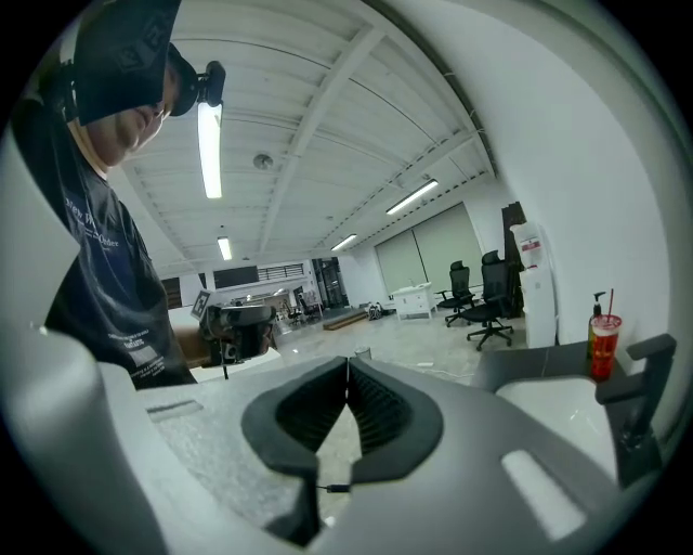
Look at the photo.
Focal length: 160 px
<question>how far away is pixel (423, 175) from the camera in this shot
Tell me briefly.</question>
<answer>Pixel (423, 175) is at a depth of 2615 mm.</answer>
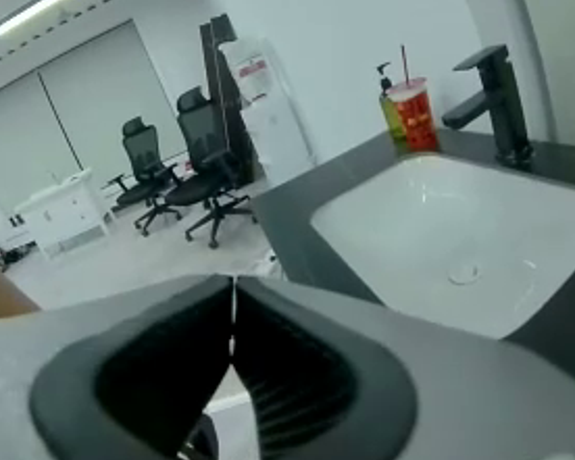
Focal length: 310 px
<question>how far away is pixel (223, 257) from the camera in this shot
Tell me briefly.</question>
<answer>Pixel (223, 257) is at a depth of 2243 mm.</answer>
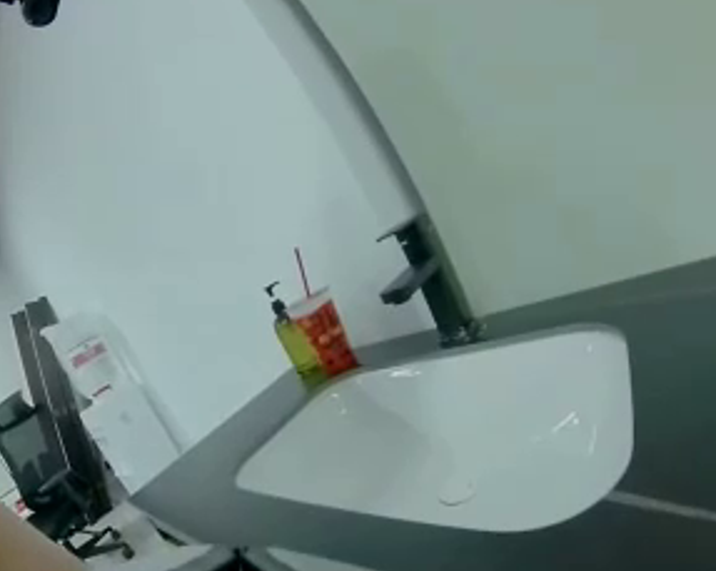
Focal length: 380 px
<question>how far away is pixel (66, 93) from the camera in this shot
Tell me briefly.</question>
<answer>Pixel (66, 93) is at a depth of 1015 mm.</answer>
